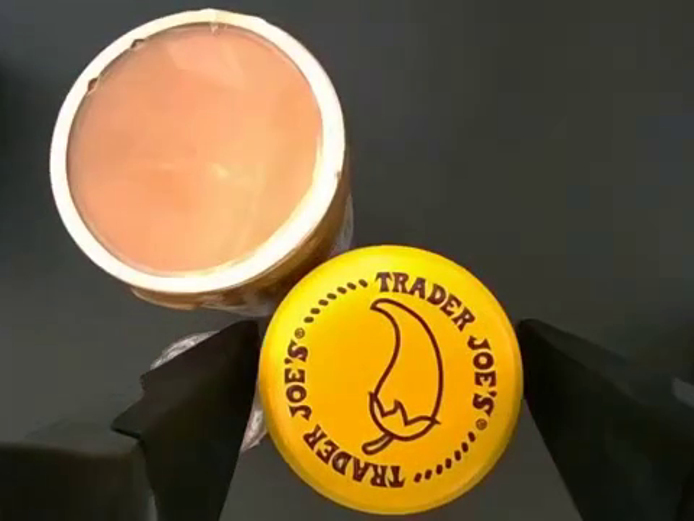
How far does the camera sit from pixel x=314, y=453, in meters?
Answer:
0.083
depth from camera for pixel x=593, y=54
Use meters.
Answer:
0.212
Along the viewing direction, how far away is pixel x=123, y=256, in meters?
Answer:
0.087
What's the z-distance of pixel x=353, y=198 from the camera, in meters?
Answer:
0.203
